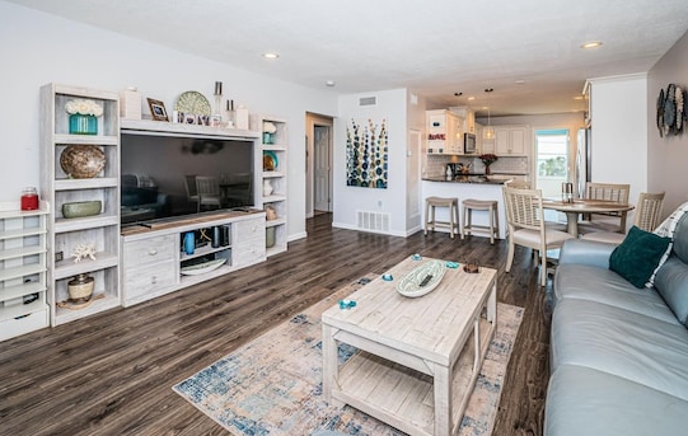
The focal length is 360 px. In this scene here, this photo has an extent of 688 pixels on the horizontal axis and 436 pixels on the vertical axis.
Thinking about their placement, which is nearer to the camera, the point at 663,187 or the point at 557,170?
the point at 663,187

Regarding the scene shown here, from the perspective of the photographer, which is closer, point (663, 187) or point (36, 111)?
point (36, 111)

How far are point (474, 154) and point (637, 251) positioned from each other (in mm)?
5960

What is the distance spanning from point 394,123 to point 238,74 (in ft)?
8.75

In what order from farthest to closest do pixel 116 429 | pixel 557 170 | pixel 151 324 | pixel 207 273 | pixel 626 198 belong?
pixel 557 170
pixel 626 198
pixel 207 273
pixel 151 324
pixel 116 429

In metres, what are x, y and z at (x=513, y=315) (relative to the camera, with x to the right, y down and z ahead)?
(1.38, 0.79, 2.91)

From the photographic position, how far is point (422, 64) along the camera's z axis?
14.1 ft

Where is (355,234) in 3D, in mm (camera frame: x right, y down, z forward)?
(198, 274, 6141)

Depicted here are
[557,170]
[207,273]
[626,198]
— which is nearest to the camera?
[207,273]

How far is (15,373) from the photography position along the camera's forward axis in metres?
2.22

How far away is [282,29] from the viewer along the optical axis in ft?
10.5

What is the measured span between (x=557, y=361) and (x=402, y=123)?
490 centimetres

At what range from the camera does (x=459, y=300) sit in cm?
205

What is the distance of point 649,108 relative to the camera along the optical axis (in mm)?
4578

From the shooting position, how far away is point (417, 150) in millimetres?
6391

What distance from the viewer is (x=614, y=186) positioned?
4.59m

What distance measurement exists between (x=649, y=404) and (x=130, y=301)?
351 centimetres

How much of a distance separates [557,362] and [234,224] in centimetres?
339

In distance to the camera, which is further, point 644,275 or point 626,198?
point 626,198

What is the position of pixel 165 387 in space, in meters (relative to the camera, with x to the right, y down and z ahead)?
(-1.00, 0.95, 2.06)

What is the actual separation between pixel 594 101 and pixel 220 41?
5.12 meters

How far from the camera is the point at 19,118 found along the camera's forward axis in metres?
2.82

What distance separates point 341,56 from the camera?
4006mm
